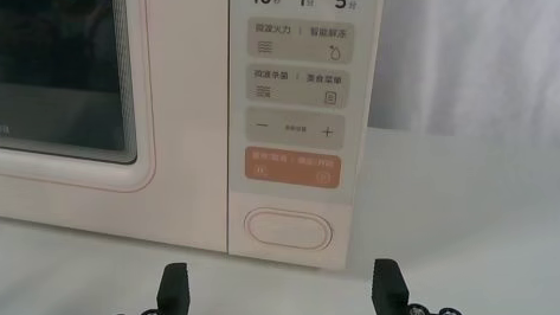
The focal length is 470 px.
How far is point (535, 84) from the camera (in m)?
0.58
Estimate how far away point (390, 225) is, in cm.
38.3
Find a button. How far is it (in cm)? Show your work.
Location: (287, 229)
Opposite edges: (245, 222), (331, 235)
Size in pixels = √((331 − 245)² + (235 − 222)²) = 87 px
Actual size ≈ 5.6 cm
Depth = focal length × actual size ÷ size in pixels = 470 × 5.6 ÷ 87 = 30.3 cm
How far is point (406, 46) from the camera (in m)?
0.60
